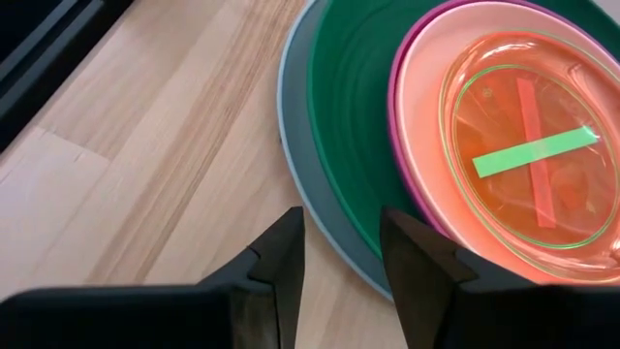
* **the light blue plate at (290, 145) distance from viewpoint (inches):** 6.4
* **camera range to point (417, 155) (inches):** 6.1
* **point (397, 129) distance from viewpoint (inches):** 6.1
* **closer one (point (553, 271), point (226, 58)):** point (553, 271)
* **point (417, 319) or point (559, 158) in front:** point (417, 319)
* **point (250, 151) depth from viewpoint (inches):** 6.9
